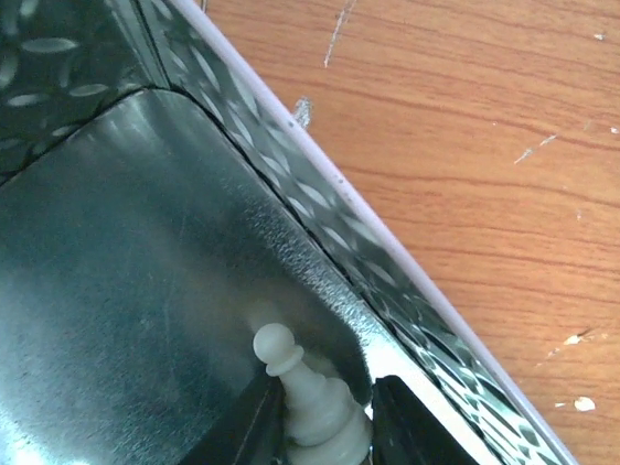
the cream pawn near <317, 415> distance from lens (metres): 0.088
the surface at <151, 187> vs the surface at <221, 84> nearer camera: surface at <221, 84>
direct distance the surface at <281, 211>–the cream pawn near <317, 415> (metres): 0.046
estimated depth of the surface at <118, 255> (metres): 0.094
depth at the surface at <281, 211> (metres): 0.101
